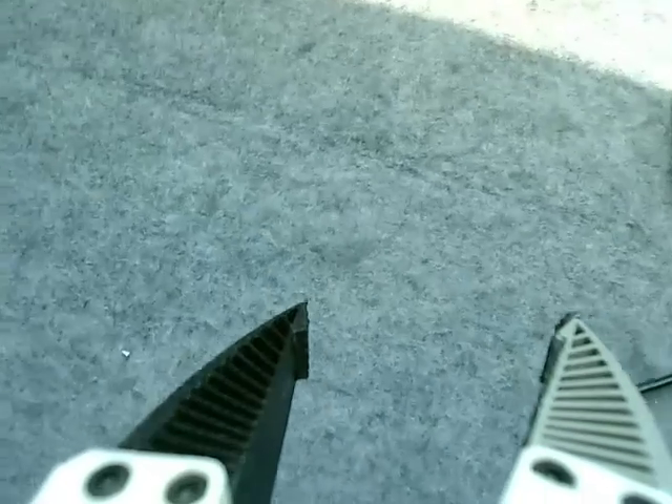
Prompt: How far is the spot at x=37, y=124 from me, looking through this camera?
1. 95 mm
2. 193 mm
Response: 2. 193 mm

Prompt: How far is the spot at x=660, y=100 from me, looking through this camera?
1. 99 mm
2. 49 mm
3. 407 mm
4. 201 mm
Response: 4. 201 mm

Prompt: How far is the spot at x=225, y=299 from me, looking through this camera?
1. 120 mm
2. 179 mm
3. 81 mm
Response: 2. 179 mm

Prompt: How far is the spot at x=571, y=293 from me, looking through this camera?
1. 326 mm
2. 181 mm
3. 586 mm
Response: 2. 181 mm

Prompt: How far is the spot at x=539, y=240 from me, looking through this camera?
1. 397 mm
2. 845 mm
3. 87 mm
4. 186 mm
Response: 4. 186 mm

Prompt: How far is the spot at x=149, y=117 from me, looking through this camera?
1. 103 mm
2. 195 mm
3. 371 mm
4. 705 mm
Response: 2. 195 mm

